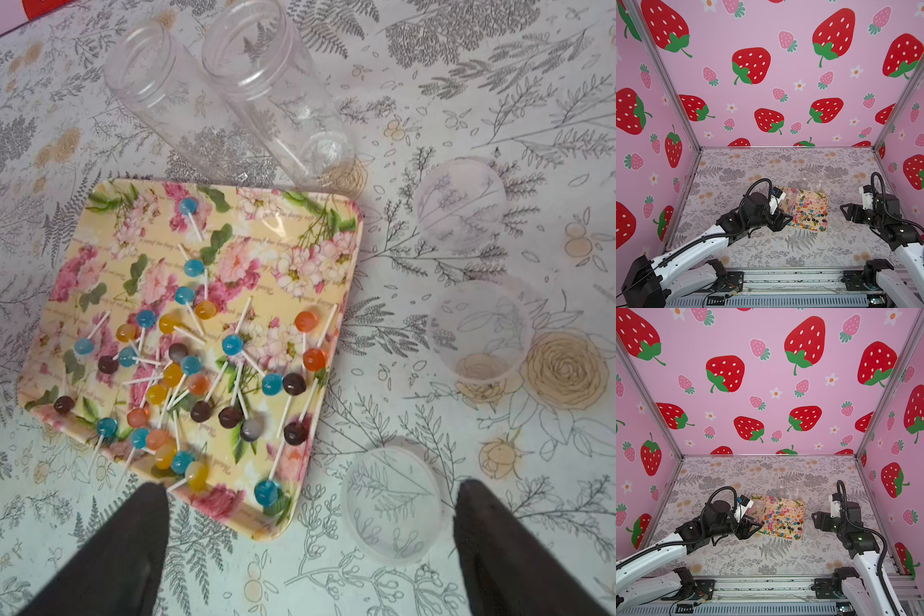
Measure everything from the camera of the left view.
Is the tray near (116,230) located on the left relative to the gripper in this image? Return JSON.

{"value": true}

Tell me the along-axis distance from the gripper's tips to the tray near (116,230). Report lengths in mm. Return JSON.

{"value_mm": 308}

